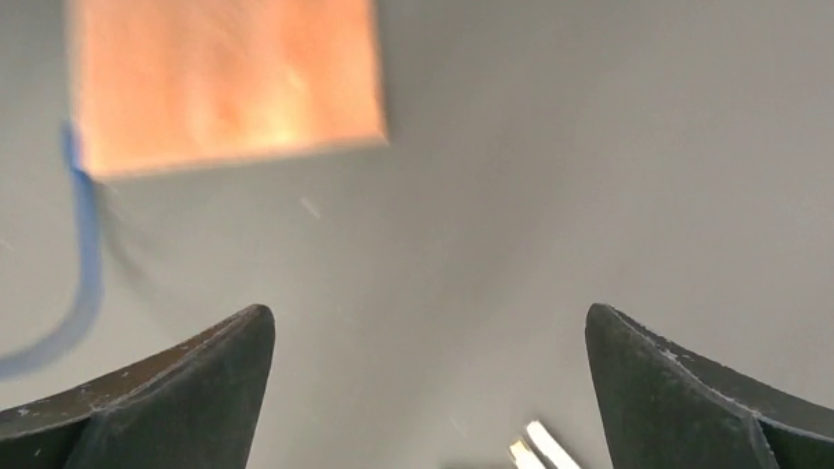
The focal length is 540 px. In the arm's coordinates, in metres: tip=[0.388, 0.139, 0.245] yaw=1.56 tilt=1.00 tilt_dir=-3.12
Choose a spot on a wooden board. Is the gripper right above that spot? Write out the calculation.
Wooden board: at (226, 49)
Going straight down, the gripper lands at: (450, 313)
Offset right in the picture ≈ -0.165 m
Offset up in the picture ≈ 0.190 m
Picture right, in the arm's axes = (cos(yaw), sin(yaw)) = (cos(1.56), sin(1.56)) = (0.011, 1.000)
Picture up, in the arm's axes = (-sin(yaw), cos(yaw)) = (-1.000, 0.011)
Move = offset right · picture right + offset up · picture up = -0.165 · (0.011, 1.000) + 0.190 · (-1.000, 0.011) = (-0.192, -0.163) m
New position = tip + move = (0.388, 0.139) + (-0.192, -0.163) = (0.196, -0.024) m
Distance to move = √((-0.192)² + (-0.163)²) = 0.252 m
Lined up (within 0.02 m)? 0.252 ≥ 0.02, so no
